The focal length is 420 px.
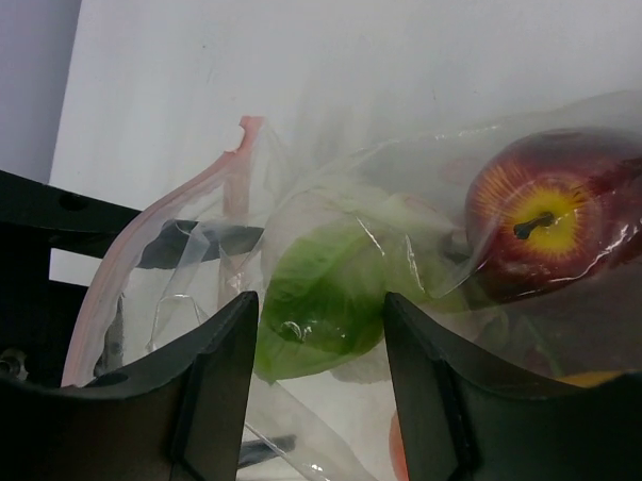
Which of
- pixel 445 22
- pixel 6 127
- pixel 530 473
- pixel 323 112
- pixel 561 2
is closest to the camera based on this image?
pixel 530 473

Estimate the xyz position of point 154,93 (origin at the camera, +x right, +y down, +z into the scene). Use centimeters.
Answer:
(-17.7, -15.7, 44.5)

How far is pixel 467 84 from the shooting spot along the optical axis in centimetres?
23.6

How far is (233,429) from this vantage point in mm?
109

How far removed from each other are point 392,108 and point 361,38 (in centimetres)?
5.9

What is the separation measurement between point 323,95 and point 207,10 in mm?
184

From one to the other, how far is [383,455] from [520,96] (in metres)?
0.223

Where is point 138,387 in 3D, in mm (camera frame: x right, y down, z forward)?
(-29, 23, 66)

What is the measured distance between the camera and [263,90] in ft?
1.118

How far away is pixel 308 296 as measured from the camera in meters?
0.153

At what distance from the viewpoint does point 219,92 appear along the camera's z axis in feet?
1.233

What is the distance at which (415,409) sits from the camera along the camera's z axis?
0.100 m

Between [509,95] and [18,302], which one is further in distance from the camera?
[509,95]

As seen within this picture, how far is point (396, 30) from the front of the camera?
0.876ft

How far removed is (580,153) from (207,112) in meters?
0.320

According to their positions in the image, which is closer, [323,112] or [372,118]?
[372,118]

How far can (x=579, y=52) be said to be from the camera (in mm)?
202

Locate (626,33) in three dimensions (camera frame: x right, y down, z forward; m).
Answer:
(0.142, -0.096, 0.191)

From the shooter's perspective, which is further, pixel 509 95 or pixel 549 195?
pixel 509 95

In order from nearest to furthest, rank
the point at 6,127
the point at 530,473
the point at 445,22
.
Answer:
1. the point at 530,473
2. the point at 445,22
3. the point at 6,127

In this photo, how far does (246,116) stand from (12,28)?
17.86 inches

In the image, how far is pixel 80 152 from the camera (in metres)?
0.554

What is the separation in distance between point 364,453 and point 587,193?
0.204 m
